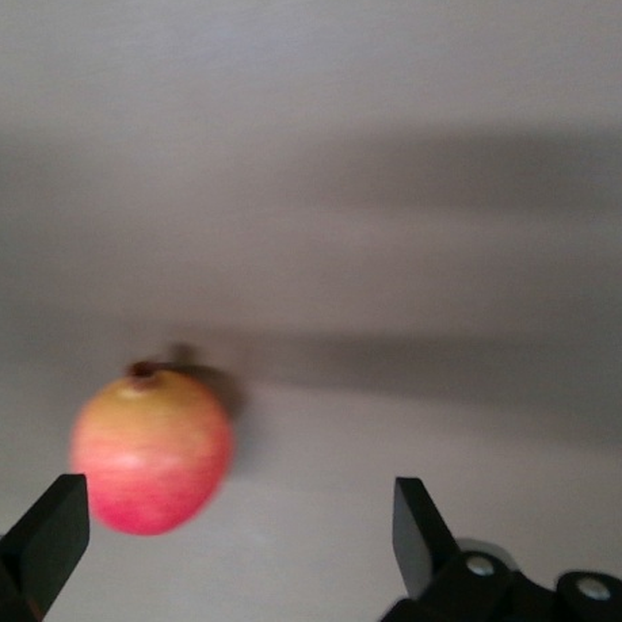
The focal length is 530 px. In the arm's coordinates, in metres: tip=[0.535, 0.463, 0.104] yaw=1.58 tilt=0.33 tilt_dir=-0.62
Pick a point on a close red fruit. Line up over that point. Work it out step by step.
Close red fruit: pixel (151, 438)
Where the gripper would land: (299, 336)
Gap right in the picture ≈ -0.054 m
Gap up in the picture ≈ -0.023 m
Picture right, in the arm's axes = (cos(yaw), sin(yaw)) = (cos(1.58), sin(1.58)) = (-0.009, 1.000)
Picture up, in the arm's axes = (-sin(yaw), cos(yaw)) = (-1.000, -0.009)
Move = gap right × picture right + gap up × picture up = -0.054 × (-0.009, 1.000) + (-0.023) × (-1.000, -0.009) = (0.023, -0.054) m
Goal = tip + move = (0.535, 0.463) + (0.023, -0.054) = (0.558, 0.409) m
Distance to move = √(0.023² + (-0.054)²) = 0.059 m
Lined up before the move (within 0.02 m)? 0.059 ≥ 0.02, so no
